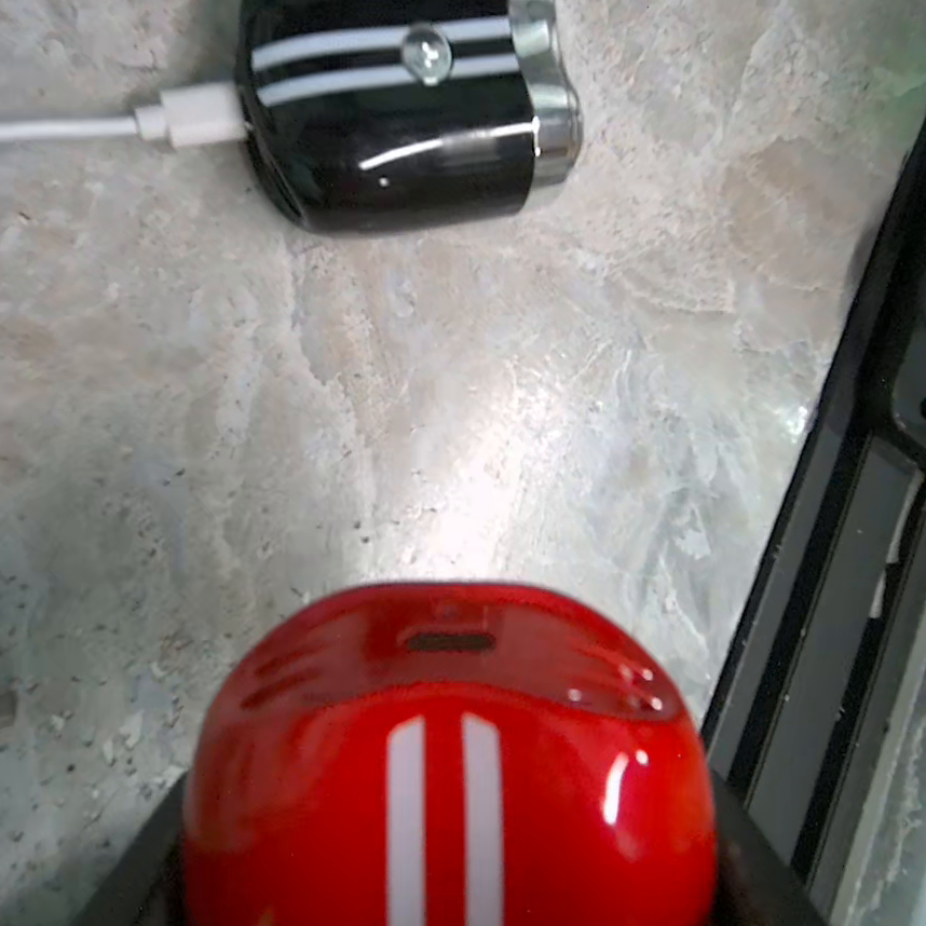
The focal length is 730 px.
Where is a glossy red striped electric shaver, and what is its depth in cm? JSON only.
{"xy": [434, 735], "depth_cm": 6.5}
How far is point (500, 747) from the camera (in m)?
0.066
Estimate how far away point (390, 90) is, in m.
0.142
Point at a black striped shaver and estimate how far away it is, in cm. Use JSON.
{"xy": [391, 83], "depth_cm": 14.2}
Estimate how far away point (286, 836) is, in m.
0.065
